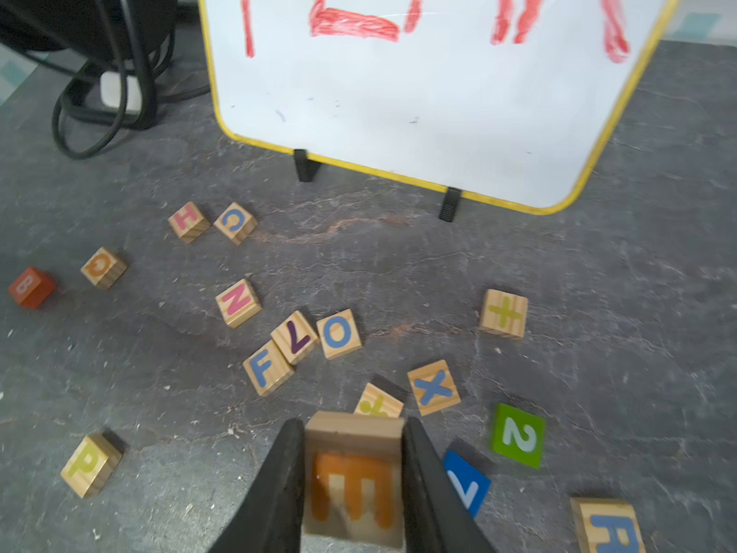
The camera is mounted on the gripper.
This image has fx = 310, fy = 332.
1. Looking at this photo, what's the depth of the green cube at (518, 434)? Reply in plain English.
The green cube at (518, 434) sits about 21.4 cm away.
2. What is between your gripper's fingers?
A wooden block with an orange letter E on it is between my gripper's fingers.
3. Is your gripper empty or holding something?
Holding something
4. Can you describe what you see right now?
My gripper is holding a wooden letter block above a dark, stone-like surface scattered with more letter and symbol blocks, with a yellow-edged whiteboard bearing red marks at the back.
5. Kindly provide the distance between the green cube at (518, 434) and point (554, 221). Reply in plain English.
~17.2 cm
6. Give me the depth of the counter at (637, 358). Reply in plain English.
Around 23.8 cm.
